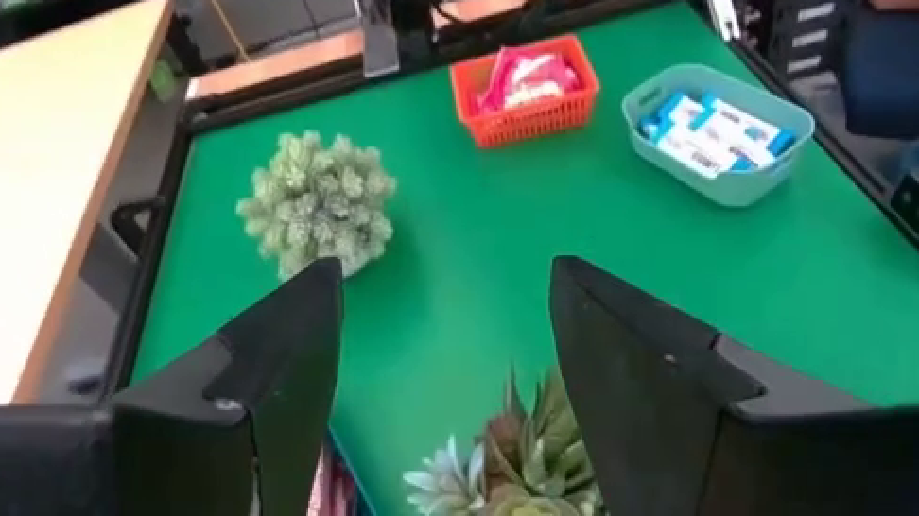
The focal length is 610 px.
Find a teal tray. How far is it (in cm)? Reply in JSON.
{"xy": [734, 188], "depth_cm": 53.5}
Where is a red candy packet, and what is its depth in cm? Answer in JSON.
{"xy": [532, 74], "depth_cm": 69.5}
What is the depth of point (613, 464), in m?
0.084
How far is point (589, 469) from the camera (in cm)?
36.5
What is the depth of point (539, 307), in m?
0.544
